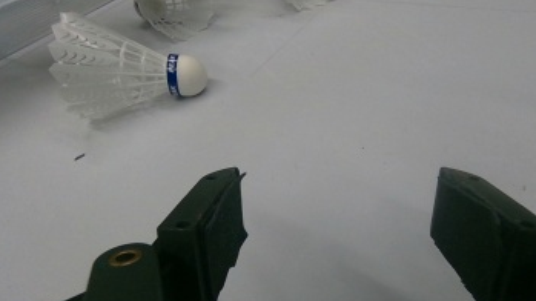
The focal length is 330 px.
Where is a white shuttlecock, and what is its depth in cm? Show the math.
Location: (111, 74)
Edge pixels: (106, 115), (134, 42)
Apparent size = √((134 − 106)² + (115 − 42)²) = 78 px
Physical size ≈ 4.8 cm
Depth = focal length × physical size ÷ apparent size = 330 × 4.8 ÷ 78 = 20.3 cm
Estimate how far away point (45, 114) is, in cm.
23.1
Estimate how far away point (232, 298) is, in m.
0.127
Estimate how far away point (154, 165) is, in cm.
18.2
